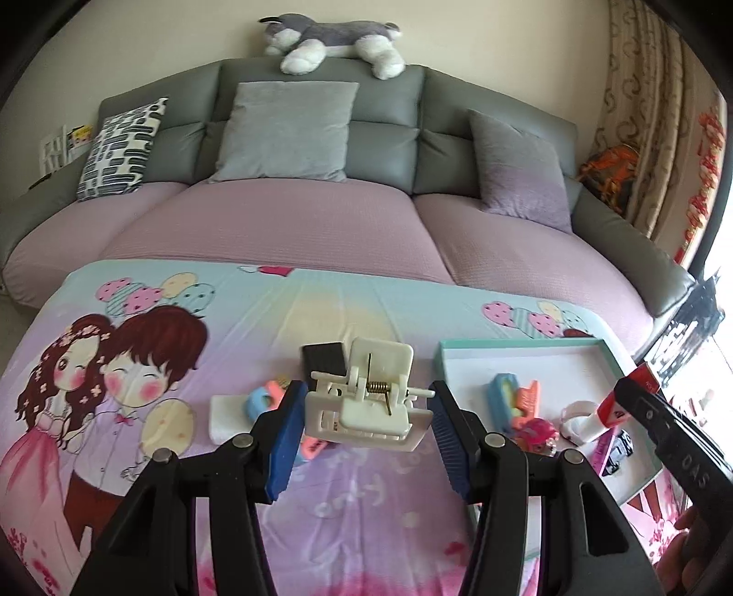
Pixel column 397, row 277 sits 17.9 inches from the camera.
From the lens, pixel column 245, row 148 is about 25.5 inches away.
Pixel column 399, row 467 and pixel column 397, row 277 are 12.2 inches apart.
